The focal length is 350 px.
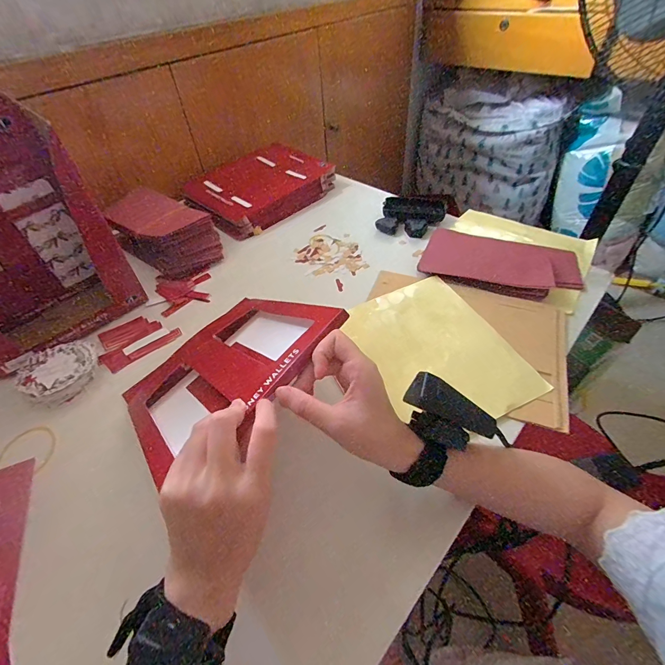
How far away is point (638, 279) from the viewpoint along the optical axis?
4.167 feet

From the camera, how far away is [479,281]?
1.696ft

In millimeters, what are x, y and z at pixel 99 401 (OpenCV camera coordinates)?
(-280, 82, 423)

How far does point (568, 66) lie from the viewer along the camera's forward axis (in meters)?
0.993

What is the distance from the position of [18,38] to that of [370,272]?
0.595m

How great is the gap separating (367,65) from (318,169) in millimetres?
763

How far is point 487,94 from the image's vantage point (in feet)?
3.870

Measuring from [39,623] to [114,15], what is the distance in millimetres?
798

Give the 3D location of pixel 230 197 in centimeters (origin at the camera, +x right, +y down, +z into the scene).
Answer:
(-19.7, -26.0, 67.8)

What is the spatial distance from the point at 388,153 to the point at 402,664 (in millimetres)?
1505

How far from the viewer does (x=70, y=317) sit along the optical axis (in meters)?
0.484

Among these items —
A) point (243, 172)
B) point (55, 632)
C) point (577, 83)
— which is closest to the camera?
point (55, 632)

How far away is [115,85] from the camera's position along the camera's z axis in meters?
0.595

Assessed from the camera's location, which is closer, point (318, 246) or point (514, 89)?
point (318, 246)

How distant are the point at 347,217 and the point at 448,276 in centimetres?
24.2

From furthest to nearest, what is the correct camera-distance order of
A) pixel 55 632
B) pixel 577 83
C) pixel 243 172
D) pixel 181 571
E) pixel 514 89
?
1. pixel 514 89
2. pixel 577 83
3. pixel 243 172
4. pixel 55 632
5. pixel 181 571

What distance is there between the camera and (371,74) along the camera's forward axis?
1236 mm

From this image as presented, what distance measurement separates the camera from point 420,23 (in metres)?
1.092

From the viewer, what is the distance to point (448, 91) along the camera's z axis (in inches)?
48.25

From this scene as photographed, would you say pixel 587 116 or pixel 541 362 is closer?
pixel 541 362

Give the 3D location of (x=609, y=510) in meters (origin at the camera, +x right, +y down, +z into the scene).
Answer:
(0.238, 0.153, 0.304)

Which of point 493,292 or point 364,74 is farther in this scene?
point 364,74

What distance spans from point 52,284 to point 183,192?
309 mm
